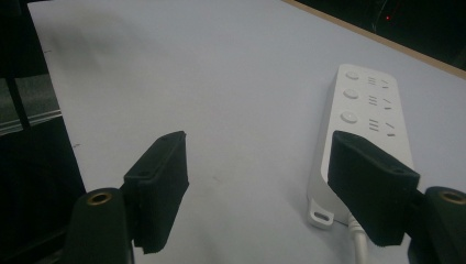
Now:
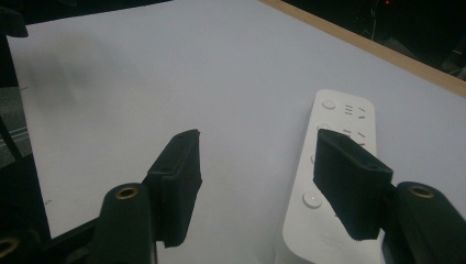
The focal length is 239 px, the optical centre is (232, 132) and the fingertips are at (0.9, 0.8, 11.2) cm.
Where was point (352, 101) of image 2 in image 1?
[374, 75]
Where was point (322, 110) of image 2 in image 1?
[346, 79]
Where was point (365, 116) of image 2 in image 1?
[388, 86]
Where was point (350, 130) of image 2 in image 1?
[375, 96]
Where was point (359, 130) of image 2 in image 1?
[385, 97]
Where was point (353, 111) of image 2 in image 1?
[376, 82]
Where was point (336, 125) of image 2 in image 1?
[362, 92]
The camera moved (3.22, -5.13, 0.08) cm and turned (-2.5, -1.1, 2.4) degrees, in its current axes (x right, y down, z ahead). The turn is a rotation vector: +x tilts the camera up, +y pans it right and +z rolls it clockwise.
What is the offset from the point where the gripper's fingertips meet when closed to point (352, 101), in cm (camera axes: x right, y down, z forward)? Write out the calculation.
In image 1: (374, 75)
Lens distortion: small
With the camera's turn undone = (374, 75) rotated by (2.5, 1.1, -2.4) degrees = (379, 57)
Shift in y = 57 - 101 = -44 px
Pixels from centre = 57 - 132 = -75 px
Depth = (focal length · move down - pixels from centre · move ahead) / shift = (239 · (-5.13) - (-75) · 0.08) / (-44) = (-1226.07 - (-6)) / (-44) = -1220.07 / (-44) = 27.7 cm
Right of the camera = (x - centre x) · depth / focal length = (352 - 232) · 27.7 / 239 = 13.9 cm
Down from the camera = (y - centre y) · depth / focal length = (101 - 132) · 27.7 / 239 = -3.6 cm
From the fingertips = (right, down, depth) - fingertips = (13.9, -3.6, 27.7) - (0.9, 0.8, 11.2) = (13.0, -4.4, 16.5) cm
Would closing now pinch that exact spot? no
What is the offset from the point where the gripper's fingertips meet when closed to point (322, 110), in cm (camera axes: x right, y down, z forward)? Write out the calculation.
In image 1: (346, 79)
Lens distortion: small
With the camera's turn undone = (346, 79) rotated by (2.5, 1.1, -2.4) degrees = (350, 62)
Shift in y = 62 - 110 = -48 px
Pixels from centre = 62 - 132 = -70 px
Depth = (focal length · move down - pixels from centre · move ahead) / shift = (239 · (-5.13) - (-70) · 0.08) / (-48) = (-1226.07 - (-5.6)) / (-48) = -1220.47 / (-48) = 25.4 cm
Right of the camera = (x - centre x) · depth / focal length = (322 - 232) · 25.4 / 239 = 9.6 cm
Down from the camera = (y - centre y) · depth / focal length = (110 - 132) · 25.4 / 239 = -2.3 cm
From the fingertips = (right, down, depth) - fingertips = (9.6, -2.3, 25.4) - (0.9, 0.8, 11.2) = (8.7, -3.1, 14.2) cm
Would closing now pinch that exact spot? no
